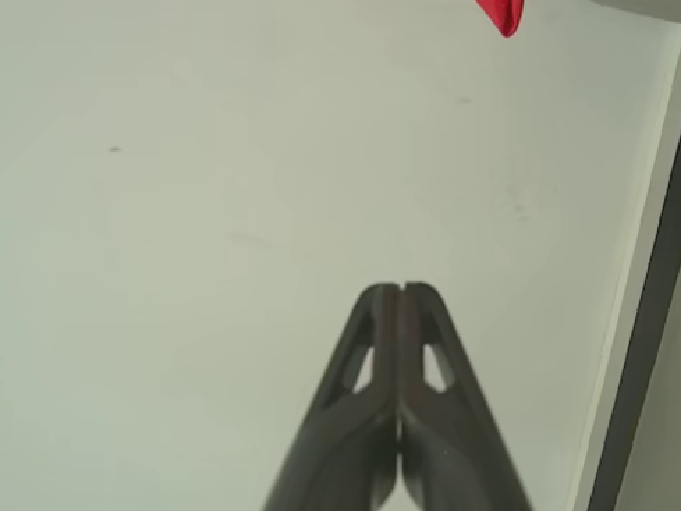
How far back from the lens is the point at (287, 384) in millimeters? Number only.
736
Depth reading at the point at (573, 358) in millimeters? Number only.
739
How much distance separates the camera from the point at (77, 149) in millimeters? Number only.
624
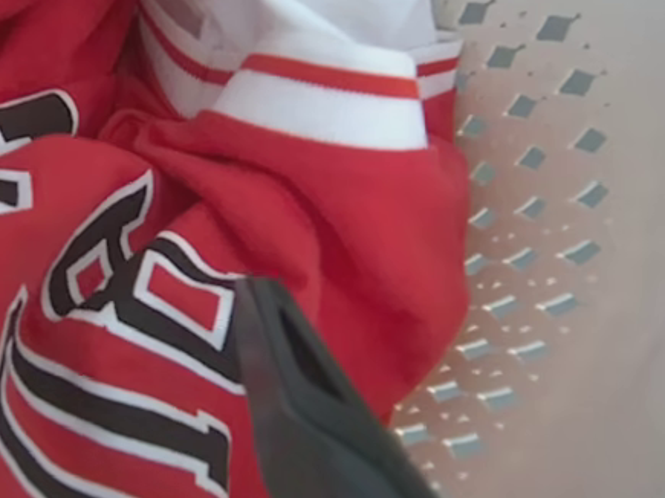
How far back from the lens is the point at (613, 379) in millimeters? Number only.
141
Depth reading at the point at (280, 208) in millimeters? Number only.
147
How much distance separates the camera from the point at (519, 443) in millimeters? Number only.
140
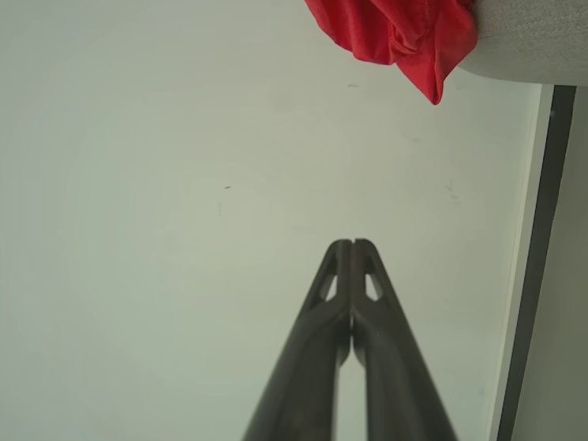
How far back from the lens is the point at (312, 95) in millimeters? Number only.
583
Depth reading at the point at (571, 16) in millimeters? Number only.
183
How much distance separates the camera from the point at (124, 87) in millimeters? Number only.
602
